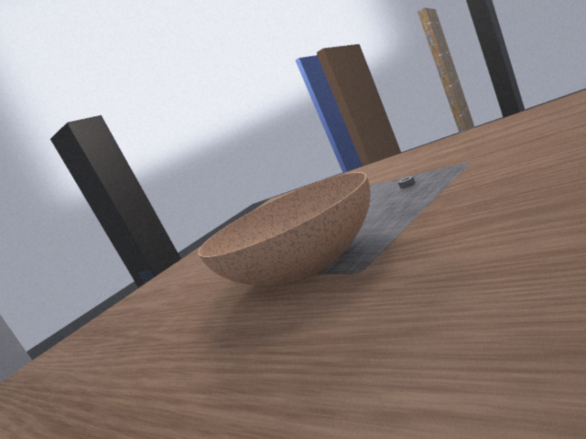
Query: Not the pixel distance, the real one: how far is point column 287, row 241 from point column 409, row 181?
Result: 27.3 cm.
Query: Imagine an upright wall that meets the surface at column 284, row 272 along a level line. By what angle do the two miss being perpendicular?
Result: 47 degrees.
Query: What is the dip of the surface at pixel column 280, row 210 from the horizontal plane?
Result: 72 degrees.
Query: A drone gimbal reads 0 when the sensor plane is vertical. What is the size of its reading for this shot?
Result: 12 degrees.
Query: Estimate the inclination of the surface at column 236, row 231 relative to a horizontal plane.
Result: 76 degrees.
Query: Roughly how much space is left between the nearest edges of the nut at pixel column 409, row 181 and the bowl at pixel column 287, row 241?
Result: 10.8 cm.
